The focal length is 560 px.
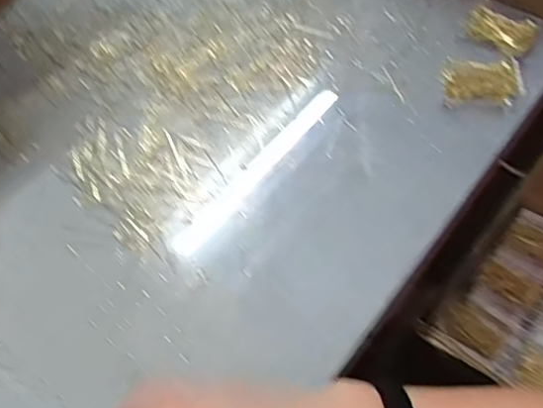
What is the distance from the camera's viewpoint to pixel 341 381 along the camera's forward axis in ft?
1.30

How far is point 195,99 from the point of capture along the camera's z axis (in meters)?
0.58

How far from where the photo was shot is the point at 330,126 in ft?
1.83

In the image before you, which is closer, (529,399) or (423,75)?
(529,399)

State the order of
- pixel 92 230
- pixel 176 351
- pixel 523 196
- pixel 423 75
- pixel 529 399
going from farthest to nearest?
pixel 523 196 > pixel 423 75 > pixel 92 230 > pixel 176 351 > pixel 529 399

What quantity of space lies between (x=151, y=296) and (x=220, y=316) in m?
0.06

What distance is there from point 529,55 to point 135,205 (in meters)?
0.45

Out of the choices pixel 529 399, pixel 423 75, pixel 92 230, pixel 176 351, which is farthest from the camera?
pixel 423 75

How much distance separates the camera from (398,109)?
56.6 cm

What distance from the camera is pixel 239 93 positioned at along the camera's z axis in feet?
1.92

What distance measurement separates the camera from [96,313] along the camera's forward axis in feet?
1.51

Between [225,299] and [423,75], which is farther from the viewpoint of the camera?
[423,75]

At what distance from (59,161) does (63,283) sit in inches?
5.16

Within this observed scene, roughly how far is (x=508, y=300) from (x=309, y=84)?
1.278 ft

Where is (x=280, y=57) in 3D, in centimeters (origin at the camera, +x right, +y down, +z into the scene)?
(0.9, -16.1, 61.2)

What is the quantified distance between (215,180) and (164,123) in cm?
8.9

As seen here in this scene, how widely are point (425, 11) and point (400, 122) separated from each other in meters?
0.17

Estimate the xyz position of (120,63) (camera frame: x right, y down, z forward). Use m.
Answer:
(-0.168, -0.156, 0.609)

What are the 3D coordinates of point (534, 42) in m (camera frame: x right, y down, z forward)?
(0.277, -0.171, 0.600)

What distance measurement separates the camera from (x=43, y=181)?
52.7 cm

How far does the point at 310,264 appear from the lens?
0.48 meters

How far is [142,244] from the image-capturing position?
1.605 feet

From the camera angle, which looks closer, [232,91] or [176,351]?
[176,351]
